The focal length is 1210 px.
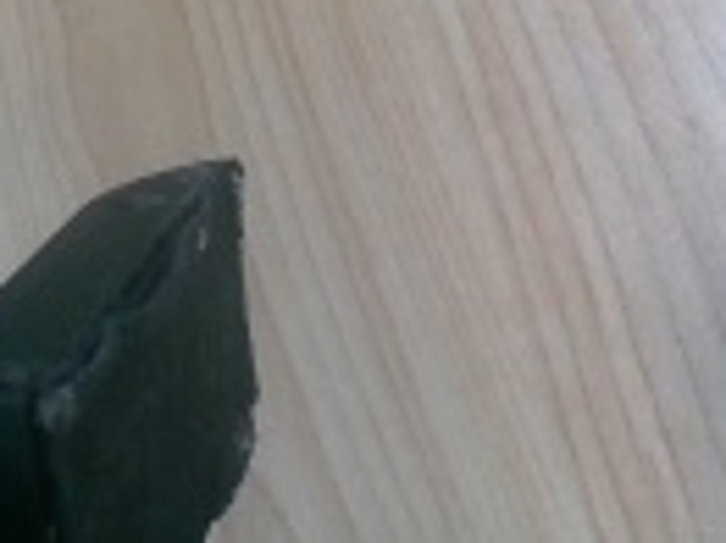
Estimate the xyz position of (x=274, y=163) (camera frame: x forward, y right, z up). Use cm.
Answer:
(19.8, -1.3, 1.8)

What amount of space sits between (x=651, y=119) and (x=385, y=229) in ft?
0.147

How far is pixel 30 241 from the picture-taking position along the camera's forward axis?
206 mm

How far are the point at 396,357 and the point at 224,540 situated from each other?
35 mm

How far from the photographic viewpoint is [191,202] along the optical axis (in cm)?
9.2

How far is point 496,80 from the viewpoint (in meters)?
0.193

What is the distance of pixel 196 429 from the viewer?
91 millimetres

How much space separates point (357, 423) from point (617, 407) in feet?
0.123

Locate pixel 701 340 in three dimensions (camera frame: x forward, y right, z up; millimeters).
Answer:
(168, 48, -10)

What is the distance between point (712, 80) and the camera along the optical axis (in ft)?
0.597

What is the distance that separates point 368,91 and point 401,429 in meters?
0.057

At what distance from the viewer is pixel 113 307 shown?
7.8cm

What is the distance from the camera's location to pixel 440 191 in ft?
0.618

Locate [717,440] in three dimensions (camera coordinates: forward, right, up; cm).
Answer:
(16.3, 4.9, -2.3)

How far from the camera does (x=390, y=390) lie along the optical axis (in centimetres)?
17.9

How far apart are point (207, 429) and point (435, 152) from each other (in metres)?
0.106

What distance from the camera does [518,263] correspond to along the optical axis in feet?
0.592
